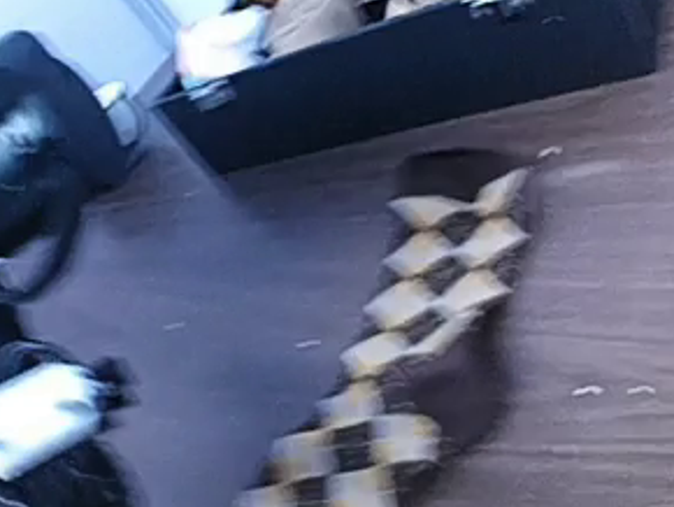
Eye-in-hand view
As far as I can tell, the point at (617, 473) is 25.2 cm from the camera.
The point at (598, 159) is more remote from the camera than the point at (5, 419) by 13.9 cm.
The point at (24, 150) has a depth from the camera of 23.6 cm.
